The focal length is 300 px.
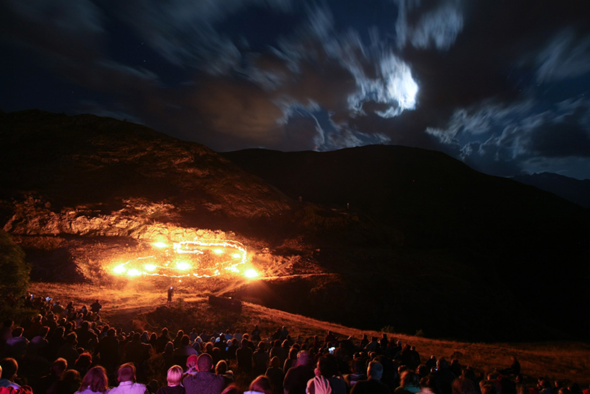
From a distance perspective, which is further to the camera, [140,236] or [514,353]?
[140,236]

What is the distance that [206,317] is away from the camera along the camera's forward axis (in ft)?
64.4

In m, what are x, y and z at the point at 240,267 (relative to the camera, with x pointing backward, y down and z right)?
(-36.56, 8.60, -6.73)

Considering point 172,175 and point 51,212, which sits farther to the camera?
point 172,175

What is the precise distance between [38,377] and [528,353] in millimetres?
25112

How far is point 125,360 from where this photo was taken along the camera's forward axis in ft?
27.6

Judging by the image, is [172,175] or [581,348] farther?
[172,175]

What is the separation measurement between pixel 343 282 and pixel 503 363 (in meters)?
17.1

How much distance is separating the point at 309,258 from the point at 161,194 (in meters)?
25.3

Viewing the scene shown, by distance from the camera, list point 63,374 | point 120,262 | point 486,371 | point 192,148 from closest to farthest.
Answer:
point 63,374 → point 486,371 → point 120,262 → point 192,148

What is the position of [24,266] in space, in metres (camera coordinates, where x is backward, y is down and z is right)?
(-14.41, 3.34, -13.07)

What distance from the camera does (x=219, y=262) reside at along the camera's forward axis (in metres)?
36.5

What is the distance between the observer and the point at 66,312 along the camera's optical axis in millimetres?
15867

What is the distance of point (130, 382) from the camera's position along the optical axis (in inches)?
176

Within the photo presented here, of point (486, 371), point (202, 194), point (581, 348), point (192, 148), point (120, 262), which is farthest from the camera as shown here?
point (192, 148)

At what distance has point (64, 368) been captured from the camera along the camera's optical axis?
4.98 metres

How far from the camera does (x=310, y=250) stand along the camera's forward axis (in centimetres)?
4059

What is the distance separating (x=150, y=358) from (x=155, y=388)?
302 centimetres

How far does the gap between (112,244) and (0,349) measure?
30086 millimetres

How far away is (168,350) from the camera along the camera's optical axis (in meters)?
8.91

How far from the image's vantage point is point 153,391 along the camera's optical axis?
6199 mm

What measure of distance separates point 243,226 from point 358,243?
18.7m

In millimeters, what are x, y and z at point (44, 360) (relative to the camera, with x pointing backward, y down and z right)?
(-7484, 4108, -6294)
